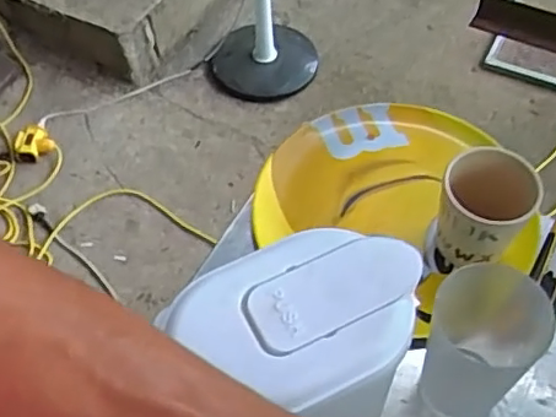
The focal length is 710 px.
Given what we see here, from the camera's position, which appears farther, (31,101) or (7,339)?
(31,101)

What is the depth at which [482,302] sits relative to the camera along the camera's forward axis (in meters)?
0.456

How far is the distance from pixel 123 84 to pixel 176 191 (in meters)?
0.346

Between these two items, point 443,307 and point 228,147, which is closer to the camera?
point 443,307

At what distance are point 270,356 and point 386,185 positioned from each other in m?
0.329

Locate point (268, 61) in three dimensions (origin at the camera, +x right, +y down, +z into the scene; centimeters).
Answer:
(-2.5, -38.1, 184.0)

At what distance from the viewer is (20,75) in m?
1.858

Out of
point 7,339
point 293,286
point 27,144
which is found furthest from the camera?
point 27,144

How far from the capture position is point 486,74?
5.985 feet

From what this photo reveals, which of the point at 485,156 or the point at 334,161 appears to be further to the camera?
the point at 334,161

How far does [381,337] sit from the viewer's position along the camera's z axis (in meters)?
0.371

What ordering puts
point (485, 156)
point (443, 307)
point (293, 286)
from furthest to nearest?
point (485, 156) → point (443, 307) → point (293, 286)

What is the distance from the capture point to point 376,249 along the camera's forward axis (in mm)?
399

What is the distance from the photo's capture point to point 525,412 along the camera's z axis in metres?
0.536

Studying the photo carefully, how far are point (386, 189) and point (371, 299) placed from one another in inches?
11.51

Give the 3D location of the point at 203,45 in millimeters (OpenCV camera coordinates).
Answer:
(-204, -443, 1936)

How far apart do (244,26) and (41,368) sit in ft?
5.661

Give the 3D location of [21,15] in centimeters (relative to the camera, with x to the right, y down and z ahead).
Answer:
(-64.7, -48.7, 179.7)

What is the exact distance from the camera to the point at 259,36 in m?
1.856

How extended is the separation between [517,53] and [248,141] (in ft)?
2.408

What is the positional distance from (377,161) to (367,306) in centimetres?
31.1

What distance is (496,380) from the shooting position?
19.50 inches

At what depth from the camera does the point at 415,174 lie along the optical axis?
656 mm
